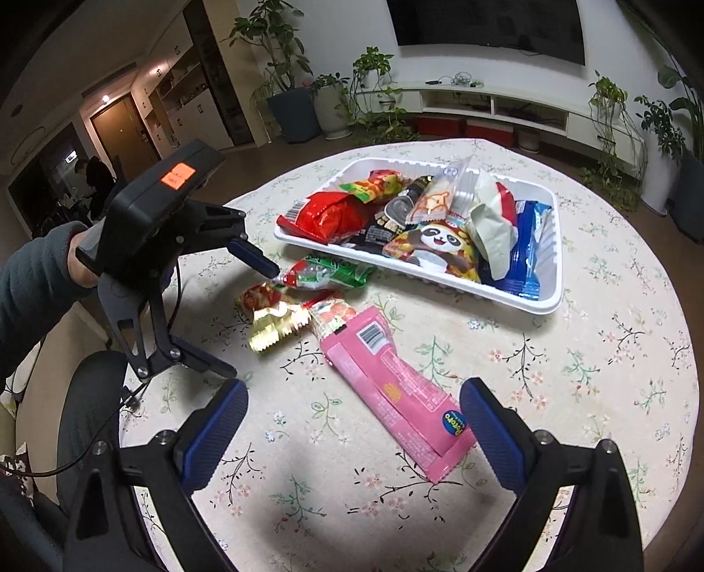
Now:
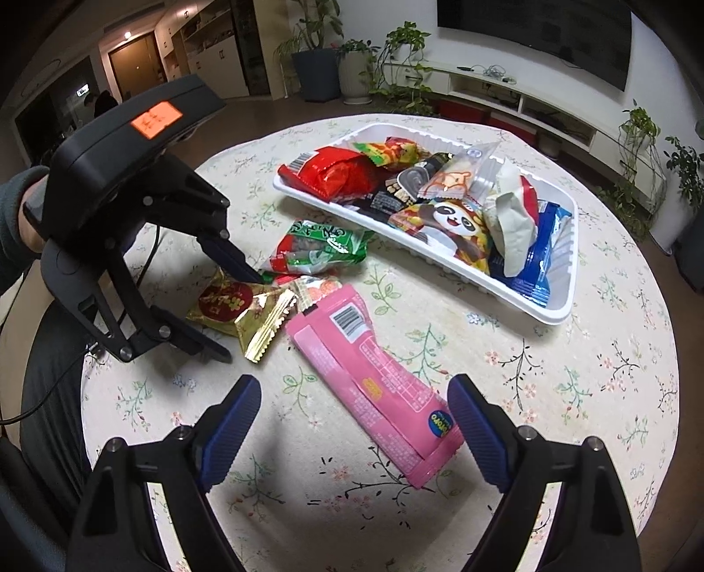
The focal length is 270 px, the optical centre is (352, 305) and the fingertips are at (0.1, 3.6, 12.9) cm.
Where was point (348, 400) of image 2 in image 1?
[372, 404]
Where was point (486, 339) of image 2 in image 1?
[488, 340]
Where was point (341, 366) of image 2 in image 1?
[366, 375]
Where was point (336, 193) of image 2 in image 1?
[333, 234]
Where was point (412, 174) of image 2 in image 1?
[397, 204]
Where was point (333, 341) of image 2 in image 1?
[359, 354]
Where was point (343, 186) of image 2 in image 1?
[337, 227]
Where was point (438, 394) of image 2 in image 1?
[451, 396]
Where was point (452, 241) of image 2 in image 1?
[442, 259]
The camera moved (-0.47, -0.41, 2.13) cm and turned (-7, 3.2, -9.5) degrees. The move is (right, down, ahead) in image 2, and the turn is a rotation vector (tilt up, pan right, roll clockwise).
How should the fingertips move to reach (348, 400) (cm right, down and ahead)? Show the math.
Same point in image 1: (372, 404)
Lens distortion: too large to triangulate
Estimated depth ≈ 13.5 cm
Right of the camera ≈ -0.2 cm
Down from the camera ≈ 5.0 cm
Offset = (right, down, depth) − fingertips = (-0.2, 5.0, 13.5) − (0.1, 3.6, 12.9) = (-0.3, 1.4, 0.6) cm
Between the fingers? maybe
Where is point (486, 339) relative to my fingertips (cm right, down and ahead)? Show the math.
Same point in image 1: (488, 340)
Lens distortion: large, but it has little effect on this depth
With the camera's turn undone = (488, 340) rotated by (7, -3.2, 9.5) degrees = (463, 326)
Disparity in x = 463 − 486 = -23 px
Pixels from centre = 463 − 352 = 111 px
Depth = (focal length × move right − pixels from centre × move ahead) / disparity = (270 × (-0.47) − 111 × 2.13) / (-23) = (-126.9 − 236.43) / (-23) = -363.33 / (-23) = 15.8 cm
Right of the camera ≈ 8.6 cm
Down from the camera ≈ 2.2 cm
Offset = (right, down, depth) − fingertips = (8.6, 2.2, 15.8) − (0.1, 3.6, 12.9) = (8.5, -1.4, 2.9) cm
Between the fingers? no
